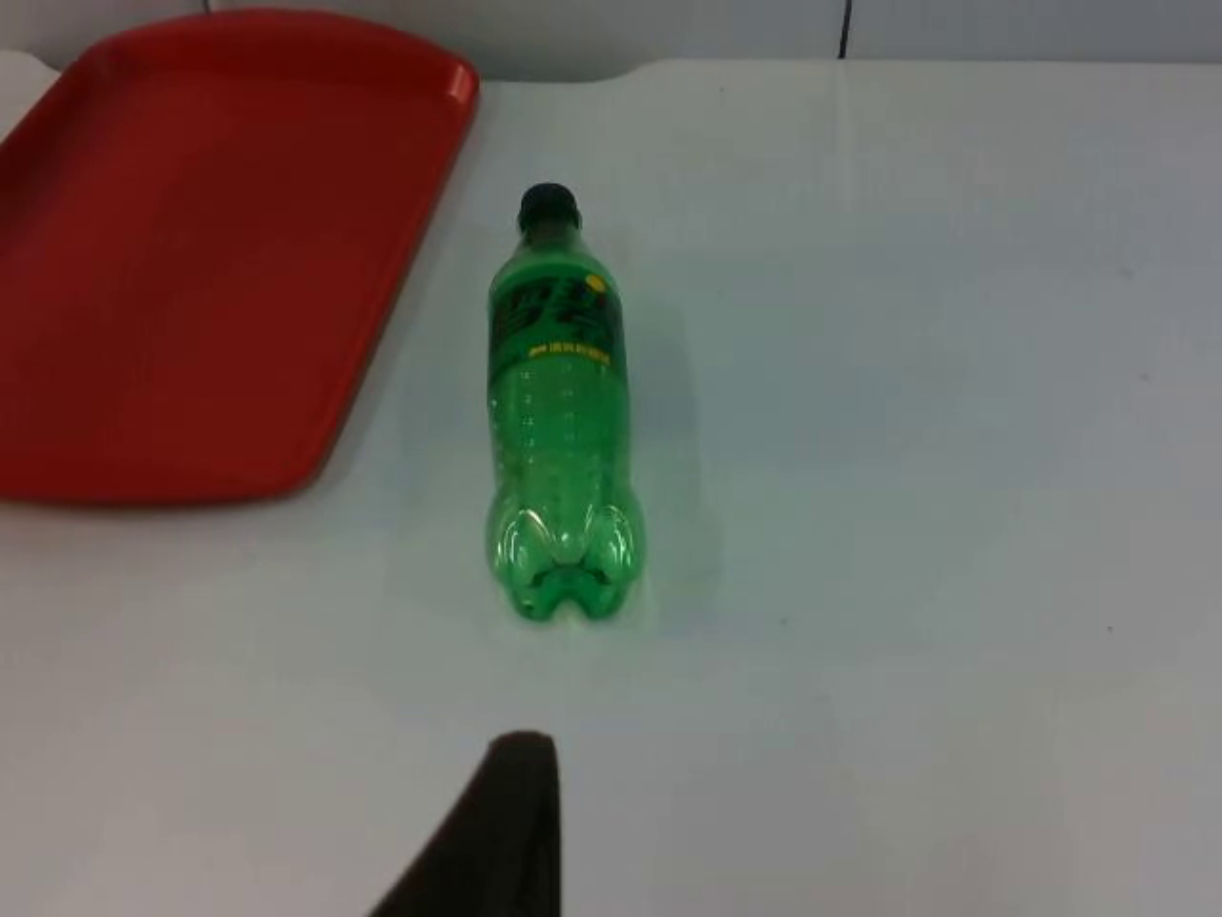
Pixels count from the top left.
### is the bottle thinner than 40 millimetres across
no

